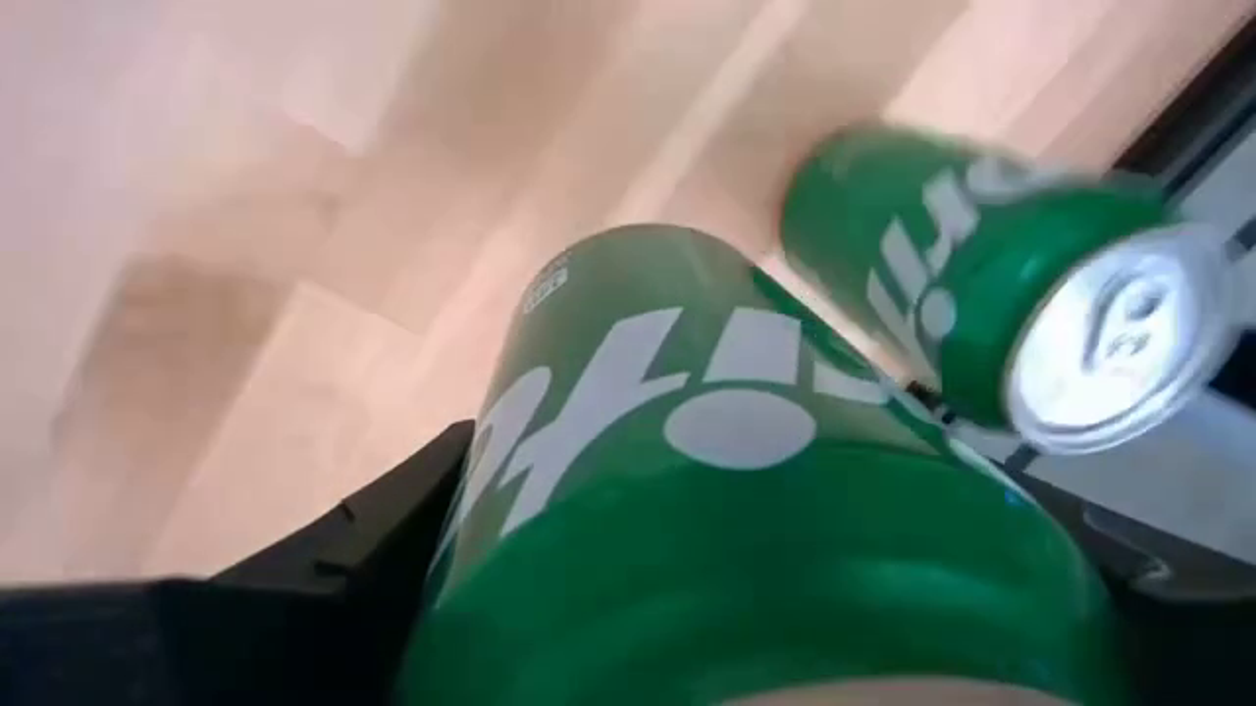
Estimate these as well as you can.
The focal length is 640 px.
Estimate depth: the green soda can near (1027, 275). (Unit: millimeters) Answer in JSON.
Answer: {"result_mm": 134}
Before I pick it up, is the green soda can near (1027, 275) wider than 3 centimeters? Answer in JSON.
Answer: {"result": true}
